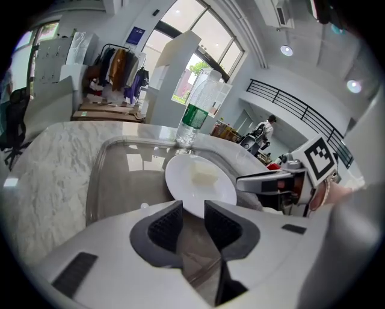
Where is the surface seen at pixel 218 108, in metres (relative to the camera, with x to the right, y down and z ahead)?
(0.775, -1.459, 2.582)

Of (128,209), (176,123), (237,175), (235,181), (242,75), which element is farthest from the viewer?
(242,75)

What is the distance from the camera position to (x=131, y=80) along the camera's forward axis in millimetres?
1425

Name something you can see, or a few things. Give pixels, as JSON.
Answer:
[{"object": "plate", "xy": [198, 181]}]

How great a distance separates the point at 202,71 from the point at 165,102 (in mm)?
3230

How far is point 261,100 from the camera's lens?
3.265 metres

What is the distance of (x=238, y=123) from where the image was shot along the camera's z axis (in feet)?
17.979

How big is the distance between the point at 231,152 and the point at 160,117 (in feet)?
4.574

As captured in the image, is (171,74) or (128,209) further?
(171,74)

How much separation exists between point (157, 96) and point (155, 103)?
4.20 inches

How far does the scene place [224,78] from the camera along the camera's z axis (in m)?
3.154

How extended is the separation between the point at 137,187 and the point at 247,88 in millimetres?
5897

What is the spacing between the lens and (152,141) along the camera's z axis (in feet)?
0.717

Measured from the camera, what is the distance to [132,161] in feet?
0.467

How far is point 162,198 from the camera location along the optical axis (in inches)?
4.75

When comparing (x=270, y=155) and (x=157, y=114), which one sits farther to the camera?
(x=270, y=155)

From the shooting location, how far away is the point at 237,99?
4019 millimetres

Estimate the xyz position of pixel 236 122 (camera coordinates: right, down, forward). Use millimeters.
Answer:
(2802, -2161, 5404)
